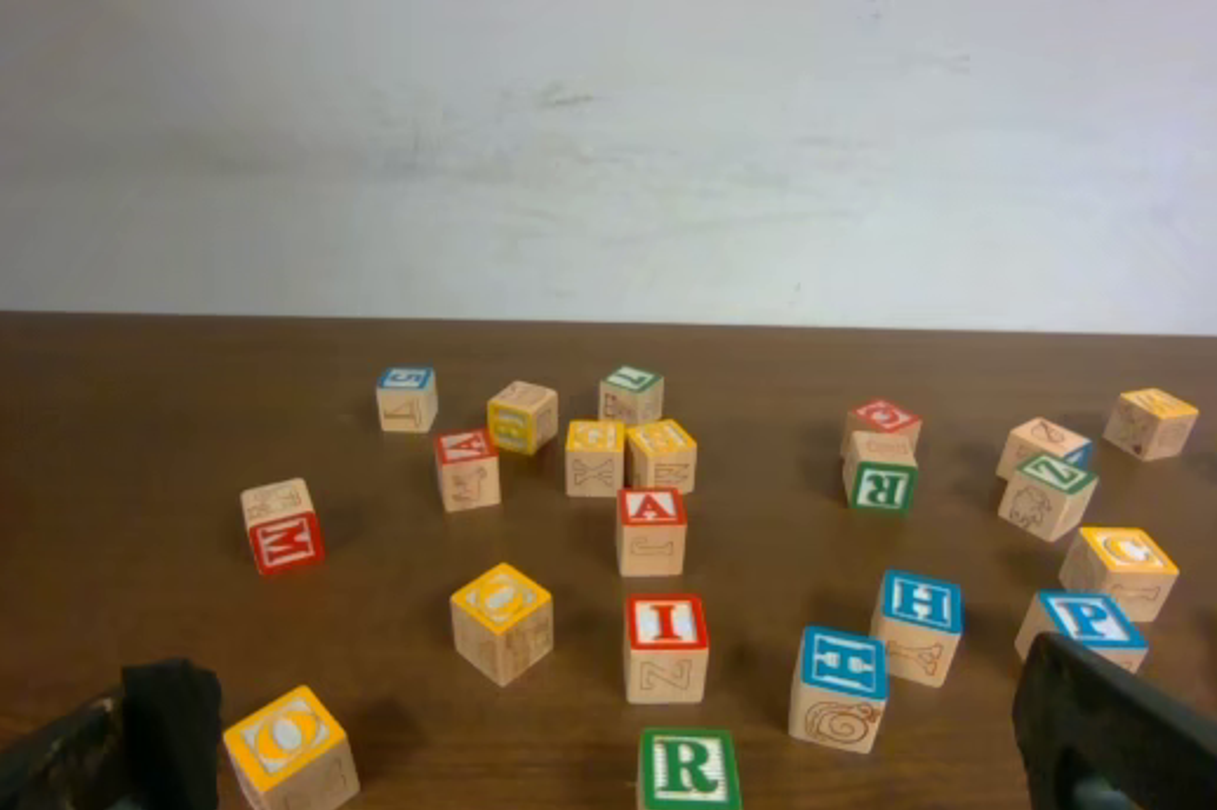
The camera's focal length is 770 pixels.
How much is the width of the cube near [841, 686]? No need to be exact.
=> 0.03 metres
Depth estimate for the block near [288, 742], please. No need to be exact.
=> 0.25 metres
